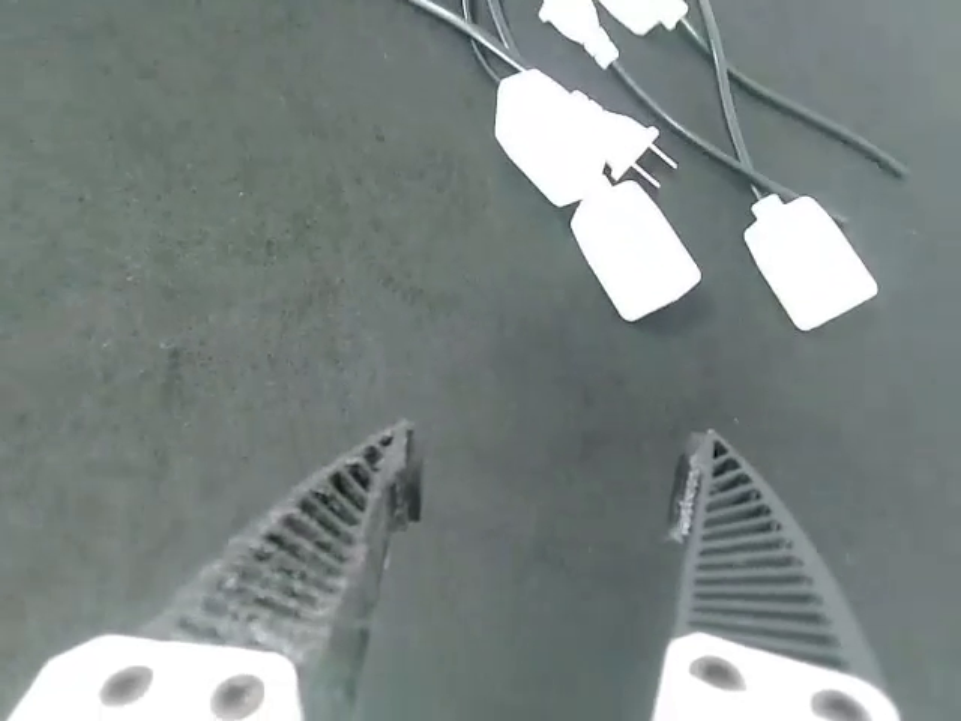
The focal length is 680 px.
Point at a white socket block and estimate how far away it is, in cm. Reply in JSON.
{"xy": [635, 250], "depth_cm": 26.9}
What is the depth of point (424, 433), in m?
0.247
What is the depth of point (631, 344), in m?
0.270
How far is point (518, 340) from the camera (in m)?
0.262
